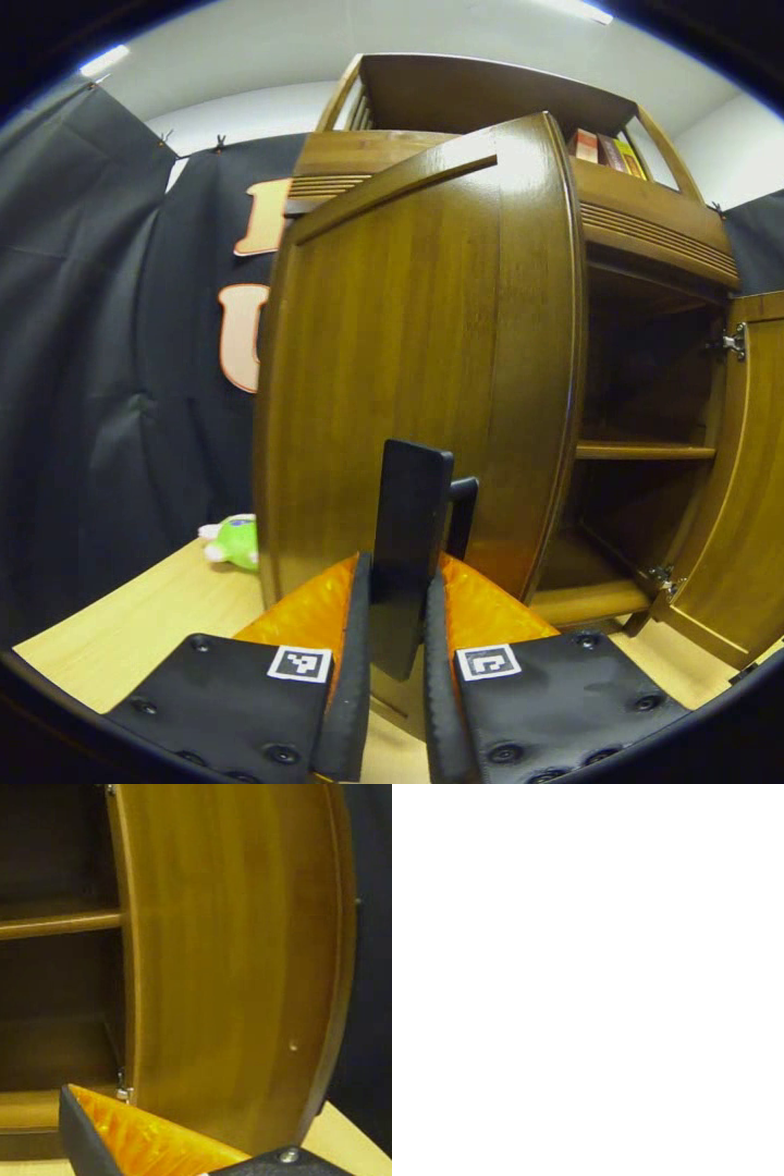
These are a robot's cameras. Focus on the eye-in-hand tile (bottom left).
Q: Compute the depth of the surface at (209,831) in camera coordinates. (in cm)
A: 23.9 cm.
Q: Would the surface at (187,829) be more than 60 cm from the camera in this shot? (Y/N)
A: N.
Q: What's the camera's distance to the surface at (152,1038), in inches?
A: 16.2 in.
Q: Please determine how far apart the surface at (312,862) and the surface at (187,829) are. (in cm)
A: 12.5 cm.
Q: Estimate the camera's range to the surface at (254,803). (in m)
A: 0.191 m.
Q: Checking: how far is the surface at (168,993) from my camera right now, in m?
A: 0.360 m.
